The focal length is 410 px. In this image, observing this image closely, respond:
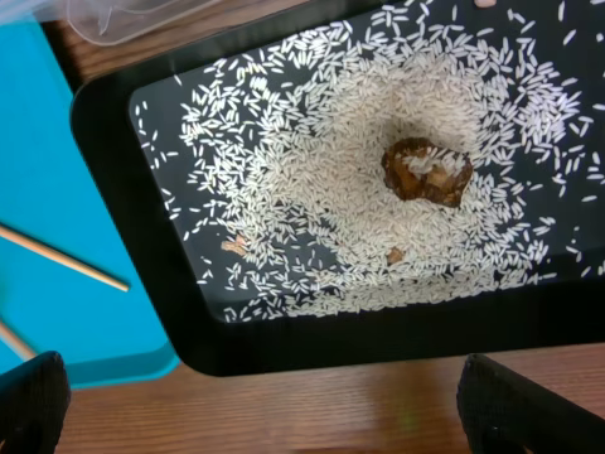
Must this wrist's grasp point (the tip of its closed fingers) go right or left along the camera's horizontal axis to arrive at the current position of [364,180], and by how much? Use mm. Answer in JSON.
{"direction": "right", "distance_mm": 44}

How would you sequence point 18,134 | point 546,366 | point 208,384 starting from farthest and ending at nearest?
point 208,384 > point 546,366 > point 18,134

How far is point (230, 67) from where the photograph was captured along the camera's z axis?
0.690 feet

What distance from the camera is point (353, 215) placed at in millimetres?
239

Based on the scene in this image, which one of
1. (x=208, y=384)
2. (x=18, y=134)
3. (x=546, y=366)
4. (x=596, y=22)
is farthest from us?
(x=208, y=384)

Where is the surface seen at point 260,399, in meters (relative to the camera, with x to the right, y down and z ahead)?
(-0.033, 0.135, 0.318)

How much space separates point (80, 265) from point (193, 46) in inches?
6.78

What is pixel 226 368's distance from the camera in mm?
258

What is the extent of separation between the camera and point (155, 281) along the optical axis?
0.239 meters

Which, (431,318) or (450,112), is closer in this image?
(450,112)

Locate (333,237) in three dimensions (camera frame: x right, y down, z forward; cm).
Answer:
(1.8, 0.6, 24.7)

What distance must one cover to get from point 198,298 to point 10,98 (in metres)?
0.171

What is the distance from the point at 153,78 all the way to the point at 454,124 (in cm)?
15.9

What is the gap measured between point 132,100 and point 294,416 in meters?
0.258

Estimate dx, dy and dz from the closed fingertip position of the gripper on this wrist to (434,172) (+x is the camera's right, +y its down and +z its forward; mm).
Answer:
(73, -61, 112)

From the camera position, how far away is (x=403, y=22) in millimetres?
195

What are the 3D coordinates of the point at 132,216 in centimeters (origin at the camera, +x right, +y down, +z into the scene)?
(-9.8, -0.6, 22.8)

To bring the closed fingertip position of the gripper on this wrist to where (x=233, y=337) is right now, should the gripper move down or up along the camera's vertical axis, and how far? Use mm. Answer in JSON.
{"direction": "down", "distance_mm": 42}

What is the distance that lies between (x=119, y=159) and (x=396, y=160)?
150 mm

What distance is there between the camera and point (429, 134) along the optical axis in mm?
215

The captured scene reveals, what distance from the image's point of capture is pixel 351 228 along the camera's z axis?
24.3 centimetres

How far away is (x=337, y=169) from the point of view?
228 millimetres

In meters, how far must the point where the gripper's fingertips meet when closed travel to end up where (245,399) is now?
0.250

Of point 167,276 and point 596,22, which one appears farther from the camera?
point 167,276

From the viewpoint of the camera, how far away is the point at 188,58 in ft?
0.683

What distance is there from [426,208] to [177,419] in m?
0.269

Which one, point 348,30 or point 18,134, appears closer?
point 348,30
